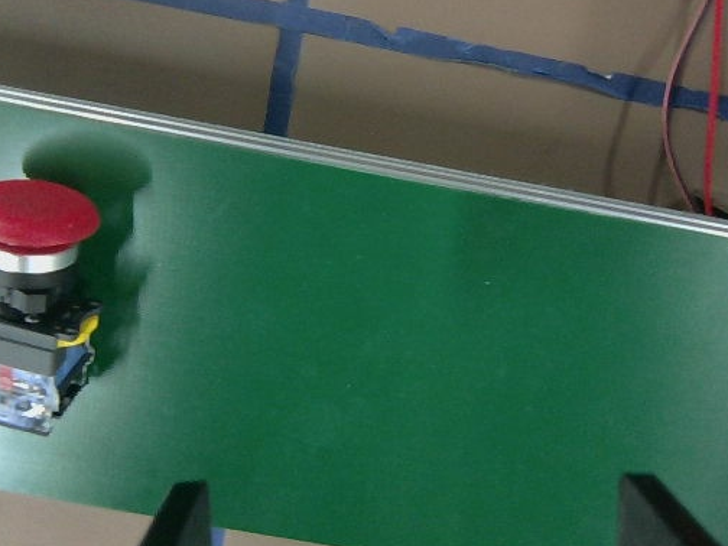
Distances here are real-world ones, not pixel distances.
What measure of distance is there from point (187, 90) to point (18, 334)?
12.1 cm

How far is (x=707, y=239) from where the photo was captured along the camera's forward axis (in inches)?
8.67

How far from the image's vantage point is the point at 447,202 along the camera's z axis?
21.9 cm

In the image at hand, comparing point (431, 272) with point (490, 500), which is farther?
point (490, 500)

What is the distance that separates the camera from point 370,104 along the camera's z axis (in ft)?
0.91

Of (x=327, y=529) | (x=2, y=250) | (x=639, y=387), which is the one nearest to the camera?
(x=2, y=250)

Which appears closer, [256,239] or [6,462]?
[256,239]

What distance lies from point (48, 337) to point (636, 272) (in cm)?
19.2

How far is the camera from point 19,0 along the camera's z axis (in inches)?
10.51

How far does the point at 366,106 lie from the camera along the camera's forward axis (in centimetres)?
27.8

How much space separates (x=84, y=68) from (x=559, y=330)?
216 millimetres

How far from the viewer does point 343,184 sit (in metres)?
0.22

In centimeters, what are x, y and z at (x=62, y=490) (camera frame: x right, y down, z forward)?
(-11.5, 8.3, 25.8)

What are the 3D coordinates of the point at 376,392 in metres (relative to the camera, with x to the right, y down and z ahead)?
(0.004, 0.043, 0.244)

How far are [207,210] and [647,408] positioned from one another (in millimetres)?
170

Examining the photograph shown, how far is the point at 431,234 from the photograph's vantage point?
0.22m

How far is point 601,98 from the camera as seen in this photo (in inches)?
10.81

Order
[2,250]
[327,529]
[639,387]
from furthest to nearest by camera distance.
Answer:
[327,529]
[639,387]
[2,250]

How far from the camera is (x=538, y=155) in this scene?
283 mm

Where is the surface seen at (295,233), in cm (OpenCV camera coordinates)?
(-2.3, -1.3, 22.4)

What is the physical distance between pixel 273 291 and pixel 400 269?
0.146 ft

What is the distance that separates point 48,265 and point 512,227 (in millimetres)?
148

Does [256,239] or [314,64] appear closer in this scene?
[256,239]
